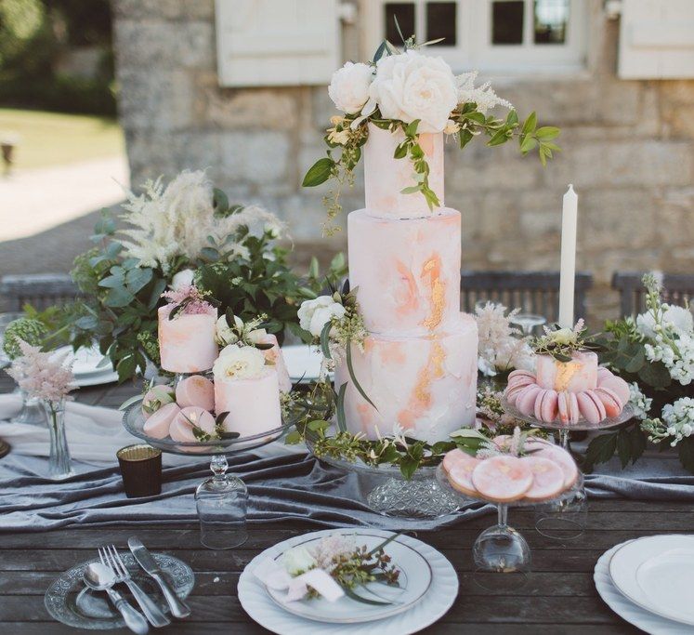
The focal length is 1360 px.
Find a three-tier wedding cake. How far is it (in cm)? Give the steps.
Location: (408, 302)
Endpoints: (399, 129), (416, 436)
Apparent size = sqrt((416 - 399)^2 + (436 - 129)^2) = 307 px
Actual size ≈ 48.4 cm
Distance = focal length * actual size / apparent size = 1360 * 48.4 / 307 = 214.4 cm
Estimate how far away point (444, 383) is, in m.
2.155
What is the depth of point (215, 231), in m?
2.520
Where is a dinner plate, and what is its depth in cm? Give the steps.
Location: (372, 591)
Endpoints: (284, 608), (429, 569)
Apparent size = sqrt((429 - 284)^2 + (608 - 569)^2) = 150 px
Actual size ≈ 20.6 cm
Distance = focal length * actual size / apparent size = 1360 * 20.6 / 150 = 186.8 cm
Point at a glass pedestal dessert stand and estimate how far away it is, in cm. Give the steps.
Location: (221, 485)
Endpoints: (139, 400), (247, 535)
Apparent size = sqrt((247 - 139)^2 + (535 - 400)^2) = 173 px
Actual size ≈ 26.7 cm
Distance = focal length * actual size / apparent size = 1360 * 26.7 / 173 = 209.9 cm
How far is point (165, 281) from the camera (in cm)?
245.7
